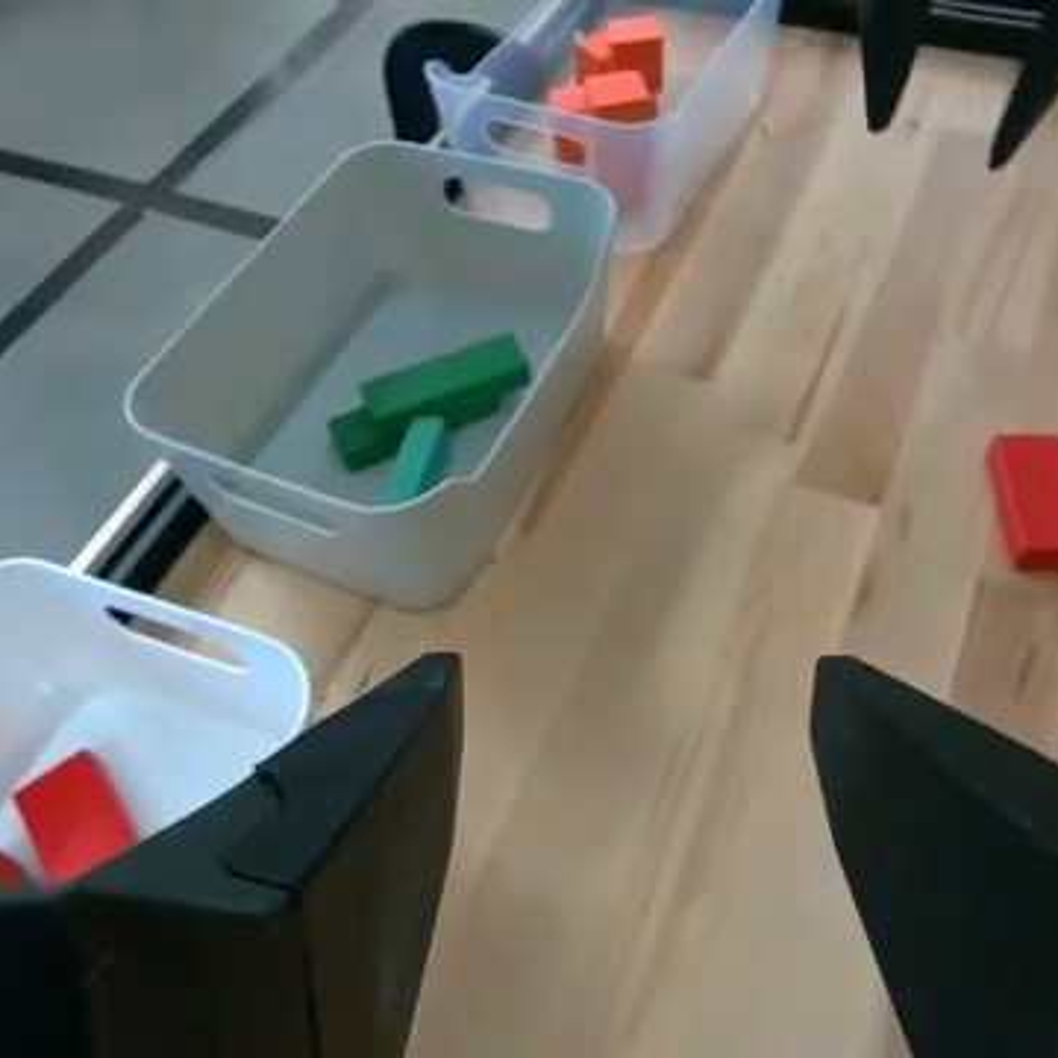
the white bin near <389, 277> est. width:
0.15 meters
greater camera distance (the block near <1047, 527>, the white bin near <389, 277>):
The white bin
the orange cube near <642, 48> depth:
0.53 meters
